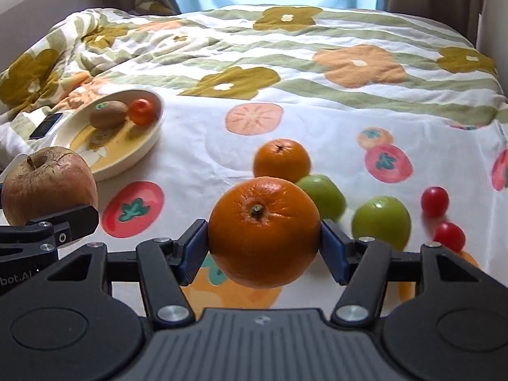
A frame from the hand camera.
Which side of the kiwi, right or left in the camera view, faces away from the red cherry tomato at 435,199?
left
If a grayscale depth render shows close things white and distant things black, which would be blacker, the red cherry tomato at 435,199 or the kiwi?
the kiwi
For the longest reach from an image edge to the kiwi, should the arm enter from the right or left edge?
right
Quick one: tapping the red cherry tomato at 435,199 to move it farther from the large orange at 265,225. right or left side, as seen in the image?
left
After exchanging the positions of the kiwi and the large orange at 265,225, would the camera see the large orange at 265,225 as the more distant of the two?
yes
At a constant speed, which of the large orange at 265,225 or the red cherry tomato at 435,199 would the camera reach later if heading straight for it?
the red cherry tomato
